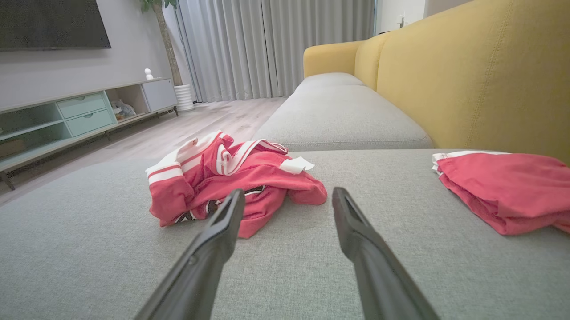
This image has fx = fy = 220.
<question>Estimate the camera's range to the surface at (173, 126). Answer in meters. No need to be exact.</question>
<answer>2.4 meters.</answer>
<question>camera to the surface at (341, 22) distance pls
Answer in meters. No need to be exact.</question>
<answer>3.0 meters.</answer>
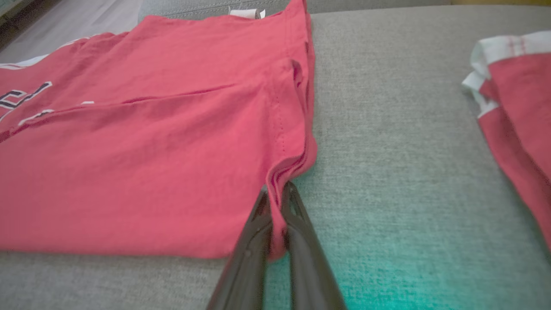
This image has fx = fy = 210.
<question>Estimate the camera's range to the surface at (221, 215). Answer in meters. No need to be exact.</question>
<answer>0.1 meters.</answer>
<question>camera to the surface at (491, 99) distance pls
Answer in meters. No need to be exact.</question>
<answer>0.1 meters.</answer>
